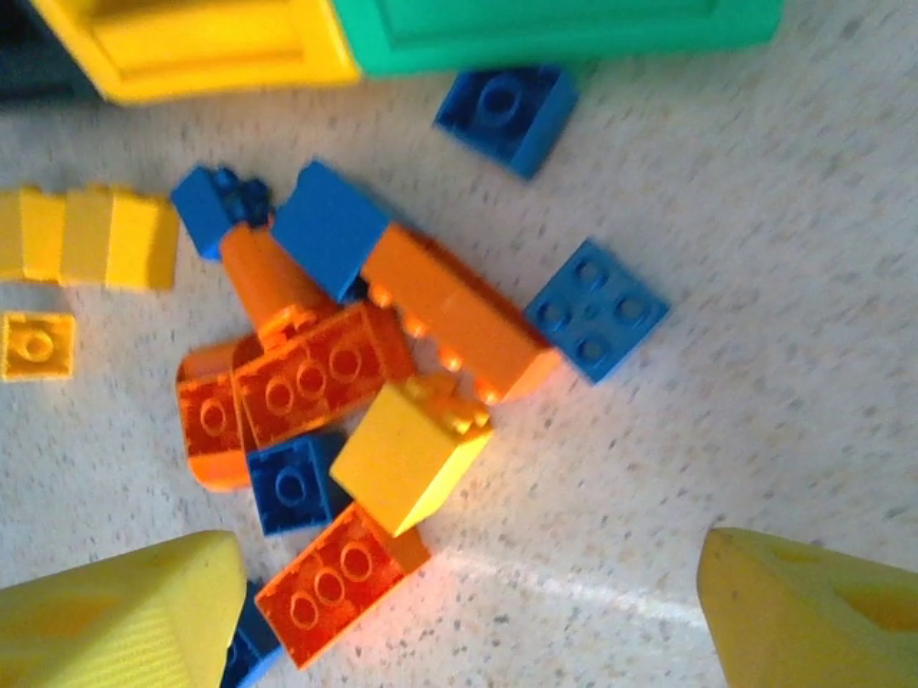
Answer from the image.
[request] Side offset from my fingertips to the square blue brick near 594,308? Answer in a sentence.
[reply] For the fingers to line up with the square blue brick near 594,308, the hand should shift 3.7 centimetres to the right.
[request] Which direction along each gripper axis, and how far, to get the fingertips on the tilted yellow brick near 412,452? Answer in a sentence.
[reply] Measured from the fingertips in the tool frame, the tilted yellow brick near 412,452 lies 1.7 centimetres to the left, 3.3 centimetres down and 7.4 centimetres forward.
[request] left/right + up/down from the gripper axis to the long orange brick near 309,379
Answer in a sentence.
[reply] The alignment correction needed for the long orange brick near 309,379 in gripper coordinates is 5.7 centimetres to the left and 2.8 centimetres down.
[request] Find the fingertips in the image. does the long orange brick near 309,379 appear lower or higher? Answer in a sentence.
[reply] In the image, the long orange brick near 309,379 appears higher than the fingertips.
